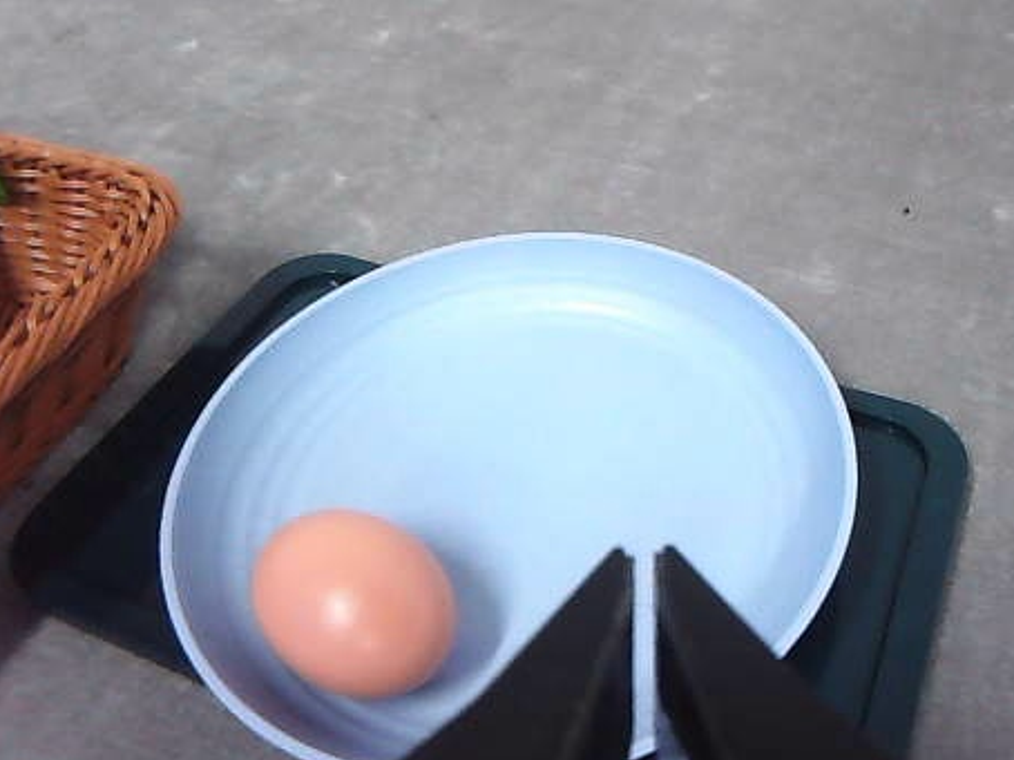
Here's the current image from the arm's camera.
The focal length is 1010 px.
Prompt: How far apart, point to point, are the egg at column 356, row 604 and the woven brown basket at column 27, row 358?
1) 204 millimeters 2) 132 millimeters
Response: 2) 132 millimeters

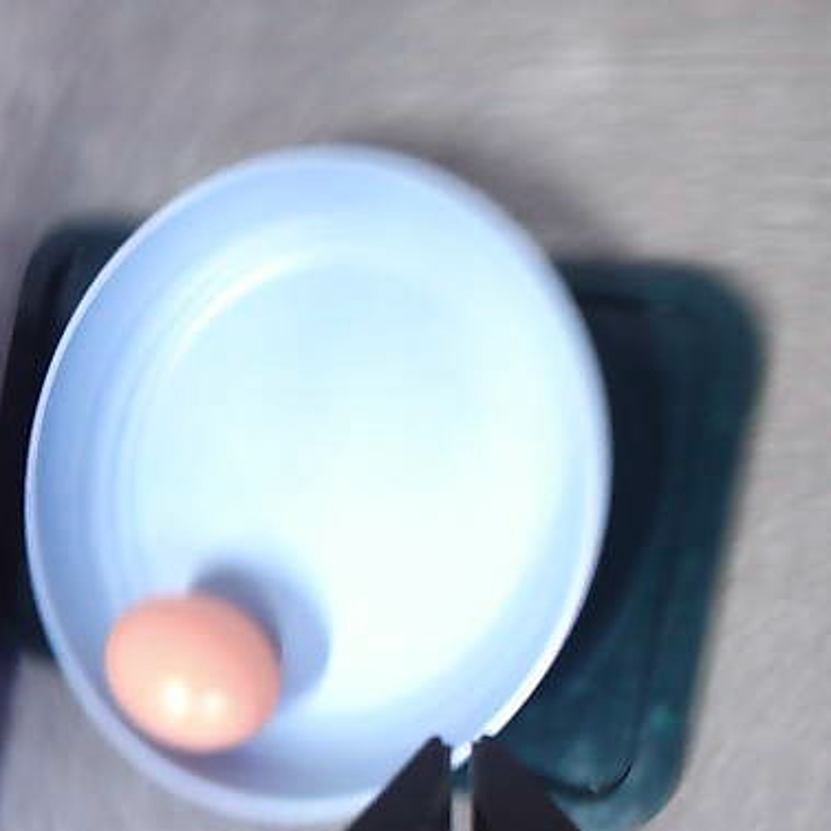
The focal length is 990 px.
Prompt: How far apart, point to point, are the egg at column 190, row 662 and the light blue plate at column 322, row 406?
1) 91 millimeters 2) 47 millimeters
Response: 1) 91 millimeters

